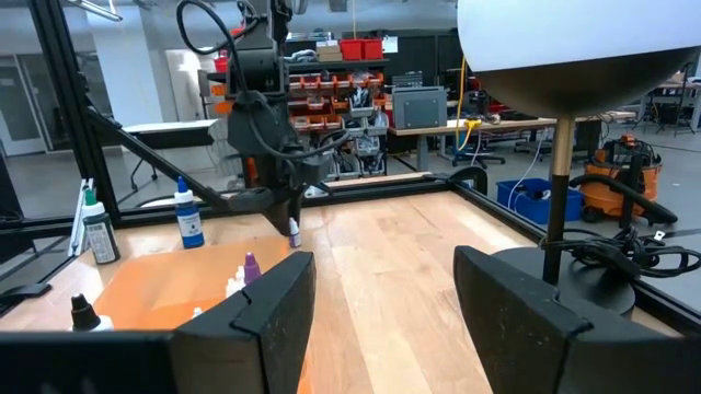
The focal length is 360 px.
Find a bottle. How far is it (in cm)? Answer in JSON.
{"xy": [95, 218], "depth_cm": 53.8}
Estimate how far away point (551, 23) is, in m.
0.264
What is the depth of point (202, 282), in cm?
43.4
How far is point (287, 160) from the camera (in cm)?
46.1
